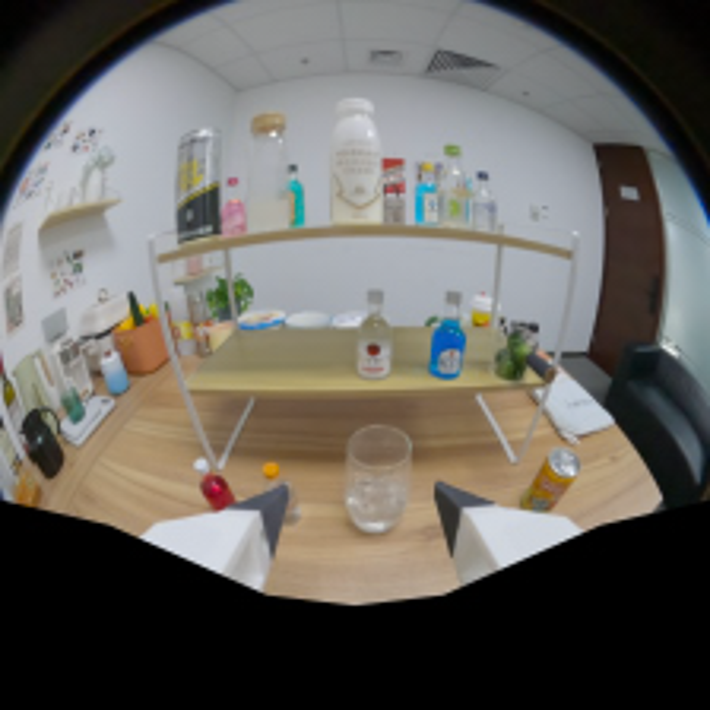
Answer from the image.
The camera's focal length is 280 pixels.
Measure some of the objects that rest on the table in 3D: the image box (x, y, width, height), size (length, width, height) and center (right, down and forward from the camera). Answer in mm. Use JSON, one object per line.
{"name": "clear drinking glass", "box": [345, 425, 67, 107], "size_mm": [65, 63, 136], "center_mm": [25, 148, 278]}

